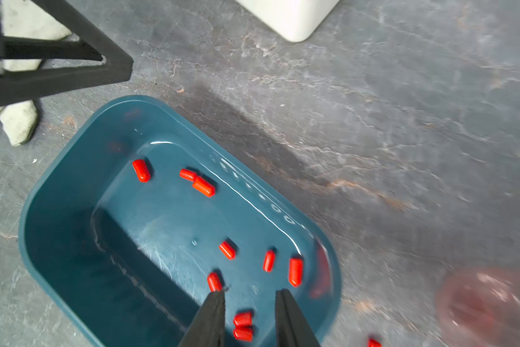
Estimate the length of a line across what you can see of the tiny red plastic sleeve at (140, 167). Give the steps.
Actual size ~ 2.5 cm
Edge pixels: (137, 159), (146, 181)
Apparent size = sqrt((146 - 137)**2 + (181 - 159)**2) = 24 px
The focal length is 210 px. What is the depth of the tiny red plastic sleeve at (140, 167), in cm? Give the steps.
Distance from the camera = focal length * actual size / apparent size = 210 * 2.5 / 24 = 21.9 cm
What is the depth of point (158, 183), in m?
0.235
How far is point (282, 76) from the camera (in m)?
0.245
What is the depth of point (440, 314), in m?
0.201
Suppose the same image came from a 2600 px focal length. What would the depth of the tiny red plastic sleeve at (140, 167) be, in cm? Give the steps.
Distance from the camera = focal length * actual size / apparent size = 2600 * 2.5 / 24 = 270.8 cm
